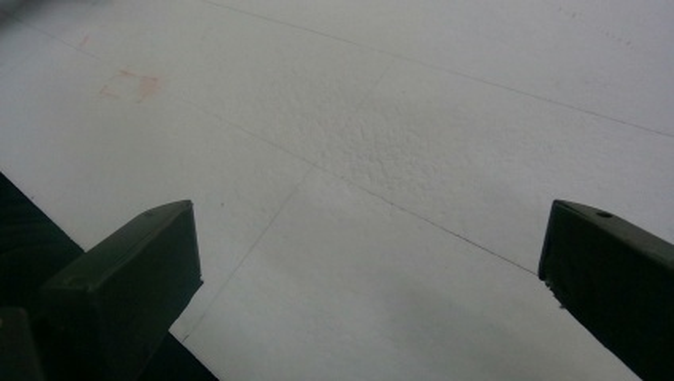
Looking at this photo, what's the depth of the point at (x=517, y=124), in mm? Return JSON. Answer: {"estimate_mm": 183}
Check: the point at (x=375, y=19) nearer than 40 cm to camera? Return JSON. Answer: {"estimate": true}
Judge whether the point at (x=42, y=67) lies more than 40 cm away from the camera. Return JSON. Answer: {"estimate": false}
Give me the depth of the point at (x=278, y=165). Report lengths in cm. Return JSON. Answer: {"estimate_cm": 20}
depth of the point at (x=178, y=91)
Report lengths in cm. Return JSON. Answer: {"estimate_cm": 25}
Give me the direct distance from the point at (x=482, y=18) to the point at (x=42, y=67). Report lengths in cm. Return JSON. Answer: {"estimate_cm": 35}
